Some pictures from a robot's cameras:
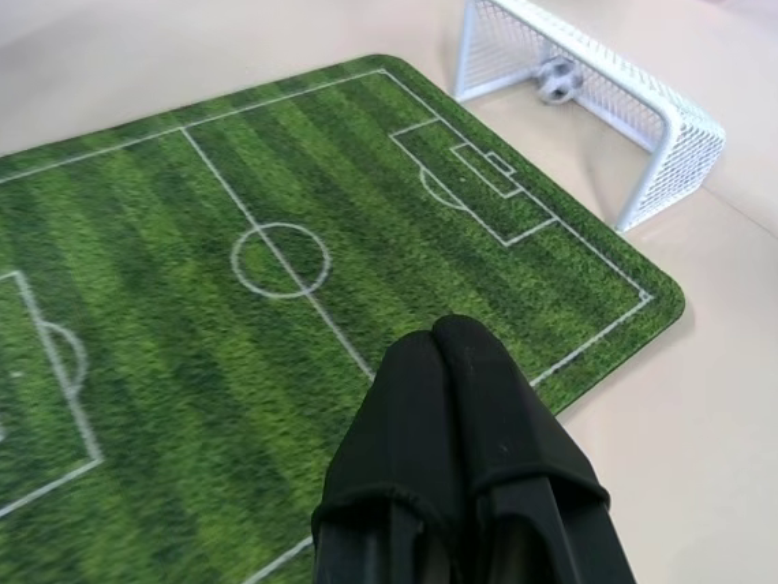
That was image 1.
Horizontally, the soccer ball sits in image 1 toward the right.
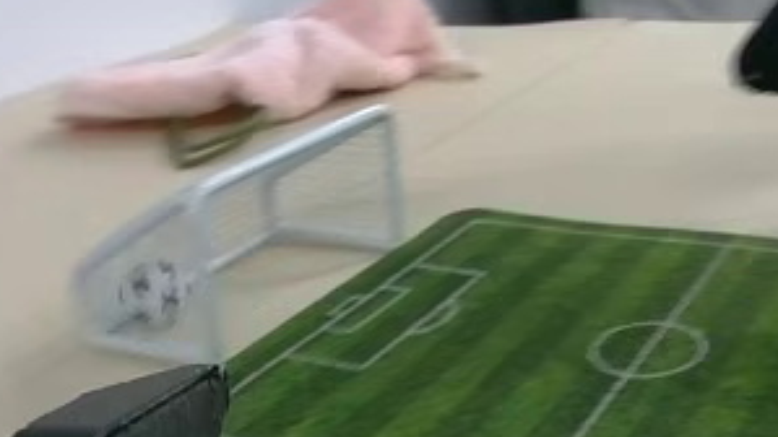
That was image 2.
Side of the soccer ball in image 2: left.
